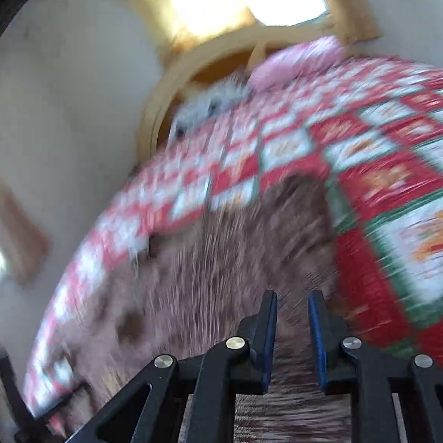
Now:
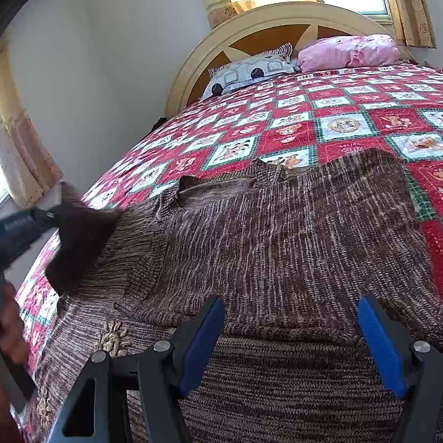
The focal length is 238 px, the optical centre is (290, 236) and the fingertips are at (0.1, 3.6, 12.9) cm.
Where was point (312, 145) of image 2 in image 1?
[256, 175]
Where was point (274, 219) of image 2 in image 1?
[216, 259]
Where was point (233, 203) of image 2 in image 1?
[189, 249]
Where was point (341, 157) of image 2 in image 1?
[273, 184]
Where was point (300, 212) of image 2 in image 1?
[235, 248]
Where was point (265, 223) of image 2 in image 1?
[210, 265]
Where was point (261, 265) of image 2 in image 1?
[205, 304]
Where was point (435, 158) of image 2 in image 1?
[367, 159]
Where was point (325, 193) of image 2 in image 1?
[255, 224]
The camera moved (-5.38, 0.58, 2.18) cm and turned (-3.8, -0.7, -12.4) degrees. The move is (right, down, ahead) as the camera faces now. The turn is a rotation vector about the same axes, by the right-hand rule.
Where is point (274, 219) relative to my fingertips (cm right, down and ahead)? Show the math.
Match in image 1: (216, 259)
Lens distortion: small
With the camera's turn undone = (216, 259) rotated by (3.8, 0.7, 12.4) degrees = (218, 227)
Disparity in x = 218 - 274 = -56 px
Pixels from centre = 218 - 290 = -72 px
Depth = (focal length * move right - pixels from centre * move ahead) / disparity = (238 * (-5.38) - (-72) * 2.18) / (-56) = (-1280.44 - (-156.96)) / (-56) = -1123.48 / (-56) = 20.1 cm
Right of the camera = (x - centre x) * depth / focal length = (274 - 290) * 20.1 / 238 = -1.4 cm
Down from the camera = (y - centre y) * depth / focal length = (219 - 236) * 20.1 / 238 = -1.4 cm
Offset = (right, down, depth) - fingertips = (-1.4, -1.4, 20.1) - (0.1, 3.6, 12.9) = (-1.5, -5.0, 7.2) cm
If I closed now, would that point be between the fingertips? no
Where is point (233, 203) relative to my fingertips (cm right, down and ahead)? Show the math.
Match in image 1: (189, 249)
Lens distortion: too large to triangulate
Depth by eye: about 22.5 cm
Right of the camera = (x - centre x) * depth / focal length = (233 - 290) * 22.5 / 238 = -5.4 cm
Down from the camera = (y - centre y) * depth / focal length = (203 - 236) * 22.5 / 238 = -3.1 cm
Offset = (right, down, depth) - fingertips = (-5.4, -3.1, 22.5) - (0.1, 3.6, 12.9) = (-5.5, -6.7, 9.6) cm
If I closed now, would that point be between the fingertips? no
